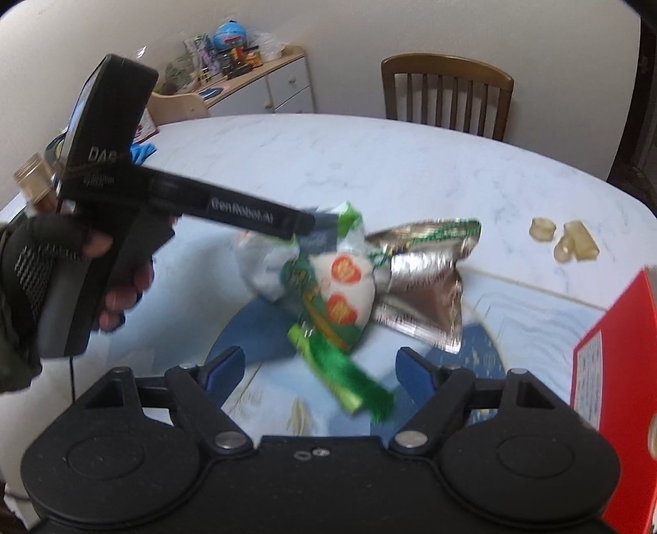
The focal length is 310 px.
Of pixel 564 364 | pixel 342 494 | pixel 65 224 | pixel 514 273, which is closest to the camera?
pixel 342 494

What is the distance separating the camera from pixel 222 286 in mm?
289

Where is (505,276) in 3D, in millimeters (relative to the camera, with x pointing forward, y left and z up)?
(250, -171, 4)

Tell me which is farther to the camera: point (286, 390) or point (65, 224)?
point (286, 390)

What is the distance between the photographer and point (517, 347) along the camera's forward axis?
20.7 cm

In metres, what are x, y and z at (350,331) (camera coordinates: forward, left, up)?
(0.212, -0.020, -0.036)

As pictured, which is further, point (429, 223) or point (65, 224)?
point (429, 223)

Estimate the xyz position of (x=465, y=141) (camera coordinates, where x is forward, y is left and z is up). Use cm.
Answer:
(40.6, -22.3, 21.7)

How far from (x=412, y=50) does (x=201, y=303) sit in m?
1.075

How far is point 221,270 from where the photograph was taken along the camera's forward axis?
303 mm

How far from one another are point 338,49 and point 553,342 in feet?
3.833

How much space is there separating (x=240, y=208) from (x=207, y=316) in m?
0.144

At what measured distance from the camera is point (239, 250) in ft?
0.846

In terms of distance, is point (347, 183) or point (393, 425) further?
point (347, 183)

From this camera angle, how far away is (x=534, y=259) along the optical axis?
0.840 feet

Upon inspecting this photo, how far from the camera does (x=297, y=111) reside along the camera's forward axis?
3.417ft

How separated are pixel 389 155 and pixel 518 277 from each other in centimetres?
24.6

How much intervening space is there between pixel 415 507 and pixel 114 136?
18.5 centimetres

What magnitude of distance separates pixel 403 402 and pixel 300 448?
6.50 inches

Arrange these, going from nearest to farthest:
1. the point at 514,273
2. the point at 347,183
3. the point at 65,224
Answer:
the point at 65,224, the point at 514,273, the point at 347,183

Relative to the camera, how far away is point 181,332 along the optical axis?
0.262m

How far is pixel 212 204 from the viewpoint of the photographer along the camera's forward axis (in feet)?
0.490

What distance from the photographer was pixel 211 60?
0.875 metres
